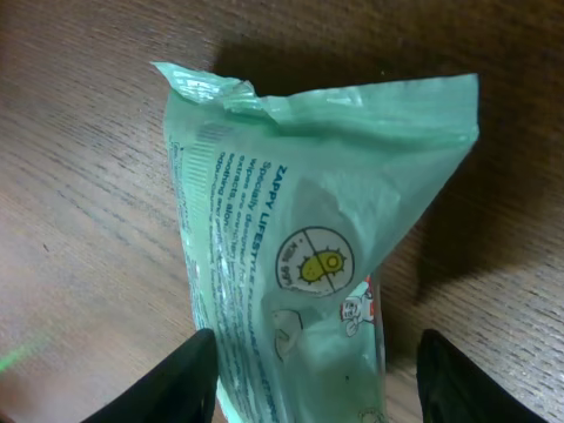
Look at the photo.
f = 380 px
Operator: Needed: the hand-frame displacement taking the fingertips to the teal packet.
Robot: right: 0.0 centimeters; up: 4.8 centimeters; back: 0.2 centimeters
